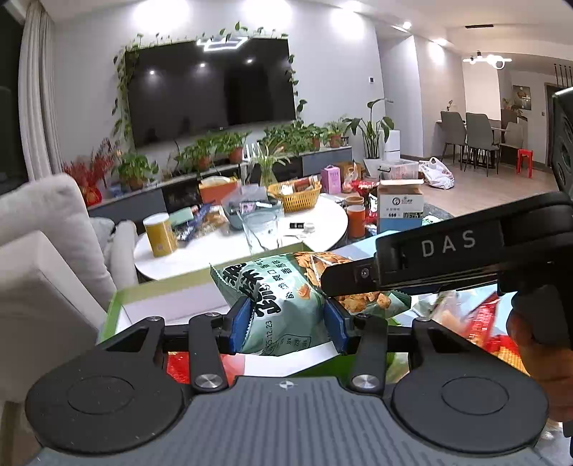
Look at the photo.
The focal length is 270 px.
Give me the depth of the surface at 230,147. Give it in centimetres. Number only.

224.6

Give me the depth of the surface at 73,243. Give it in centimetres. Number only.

34.4

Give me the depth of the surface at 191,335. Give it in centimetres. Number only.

8.5

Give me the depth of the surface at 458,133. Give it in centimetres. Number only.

316.0

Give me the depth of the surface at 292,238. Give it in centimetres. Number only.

77.4

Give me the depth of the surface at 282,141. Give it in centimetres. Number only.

247.0

